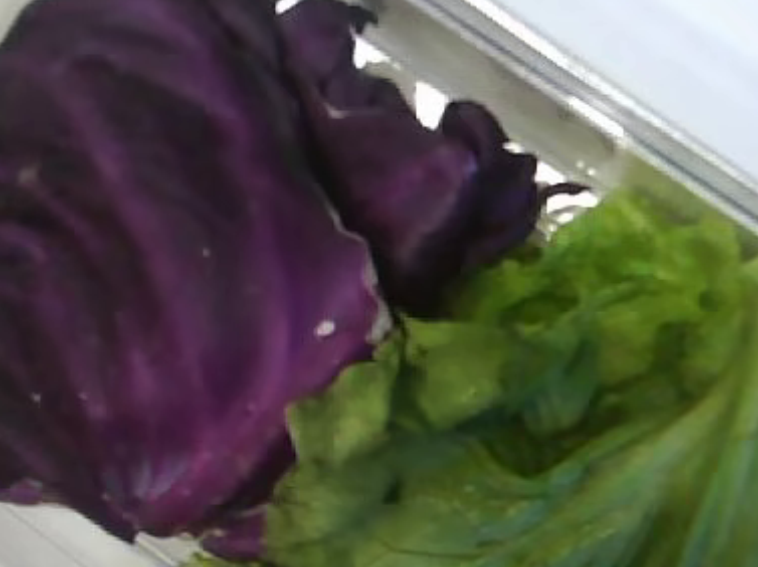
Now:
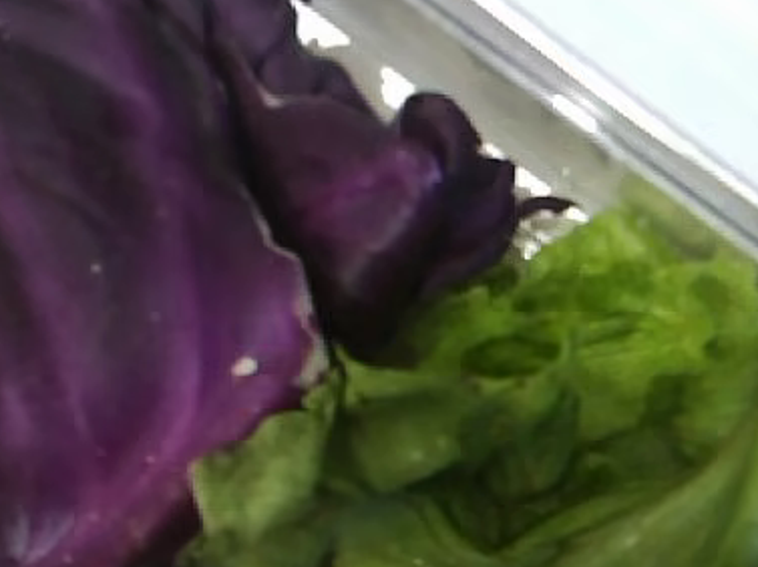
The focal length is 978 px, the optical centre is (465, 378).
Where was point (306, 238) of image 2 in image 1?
[369, 223]
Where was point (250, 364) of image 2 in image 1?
[329, 326]
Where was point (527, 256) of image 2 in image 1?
[548, 236]
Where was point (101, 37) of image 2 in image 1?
[197, 67]
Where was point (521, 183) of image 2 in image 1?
[542, 175]
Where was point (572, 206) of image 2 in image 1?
[585, 190]
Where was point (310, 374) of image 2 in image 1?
[378, 332]
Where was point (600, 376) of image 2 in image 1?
[614, 331]
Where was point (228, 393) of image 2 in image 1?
[312, 349]
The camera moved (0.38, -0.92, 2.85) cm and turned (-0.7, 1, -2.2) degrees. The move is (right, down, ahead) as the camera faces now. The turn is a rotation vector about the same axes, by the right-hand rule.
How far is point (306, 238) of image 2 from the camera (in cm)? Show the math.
Match in image 1: (369, 223)
Lens distortion: small
Corrected for the turn = (369, 223) rotated by (0.7, -1, 2.2) degrees = (358, 207)
Parallax in x = 358 - 306 = 52 px
Pixels from centre = 358 - 465 = -107 px
Depth = (focal length * move right - pixels from centre * move ahead) / parallax = (978 * 0.38 - (-107) * 2.85) / 52 = (371.64 - (-304.95)) / 52 = 676.59 / 52 = 13.0 cm
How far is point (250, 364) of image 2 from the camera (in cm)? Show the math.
Match in image 1: (329, 326)
Lens distortion: small
Corrected for the turn = (329, 326) rotated by (0.7, -1, 2.2) degrees = (314, 308)
Parallax in x = 314 - 250 = 64 px
Pixels from centre = 314 - 465 = -151 px
Depth = (focal length * move right - pixels from centre * move ahead) / parallax = (978 * 0.38 - (-151) * 2.85) / 64 = (371.64 - (-430.35)) / 64 = 801.99 / 64 = 12.5 cm
